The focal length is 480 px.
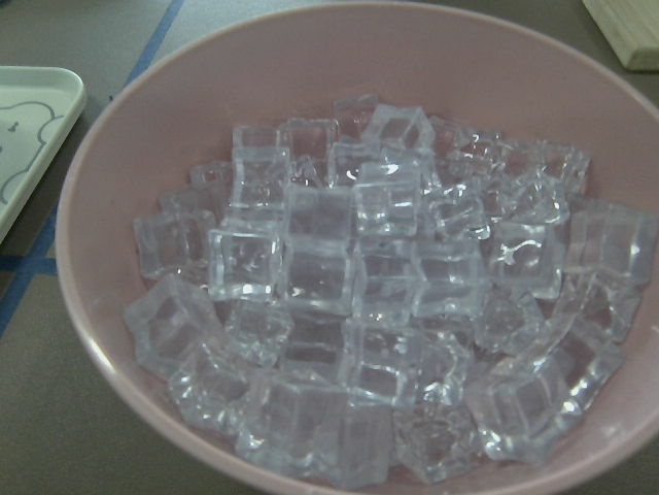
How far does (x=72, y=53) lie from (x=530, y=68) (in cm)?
33.8

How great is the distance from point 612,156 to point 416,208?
80mm

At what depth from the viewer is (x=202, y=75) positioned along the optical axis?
20.4 cm

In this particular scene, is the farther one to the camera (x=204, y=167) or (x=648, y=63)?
(x=648, y=63)

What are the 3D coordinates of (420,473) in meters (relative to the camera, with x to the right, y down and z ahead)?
(0.027, 0.066, 0.141)

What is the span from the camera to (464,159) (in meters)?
0.22

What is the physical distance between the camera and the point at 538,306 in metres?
0.17

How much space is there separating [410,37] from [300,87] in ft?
0.18

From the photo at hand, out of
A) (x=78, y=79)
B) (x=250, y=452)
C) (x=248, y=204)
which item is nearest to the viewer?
(x=250, y=452)

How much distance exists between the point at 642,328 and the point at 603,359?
0.057ft

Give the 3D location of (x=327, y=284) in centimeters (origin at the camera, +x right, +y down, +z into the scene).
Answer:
(-0.1, 1.2, 16.9)

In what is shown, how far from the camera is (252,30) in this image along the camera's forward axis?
0.678 ft

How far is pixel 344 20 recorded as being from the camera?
0.21 meters

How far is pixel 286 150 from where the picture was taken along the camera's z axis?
0.20 m

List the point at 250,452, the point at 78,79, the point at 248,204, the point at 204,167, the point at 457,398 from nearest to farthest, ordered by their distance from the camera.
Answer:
the point at 250,452, the point at 457,398, the point at 248,204, the point at 204,167, the point at 78,79

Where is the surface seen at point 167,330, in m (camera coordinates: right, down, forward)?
(-0.049, 0.024, 0.144)

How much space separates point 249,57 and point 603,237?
0.529ft

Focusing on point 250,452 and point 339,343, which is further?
point 339,343

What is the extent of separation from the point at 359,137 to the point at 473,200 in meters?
0.07

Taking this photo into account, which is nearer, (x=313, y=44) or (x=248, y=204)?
(x=248, y=204)

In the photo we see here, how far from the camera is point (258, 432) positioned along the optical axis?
0.13m

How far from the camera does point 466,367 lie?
15.7cm

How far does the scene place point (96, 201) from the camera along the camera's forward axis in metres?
0.16
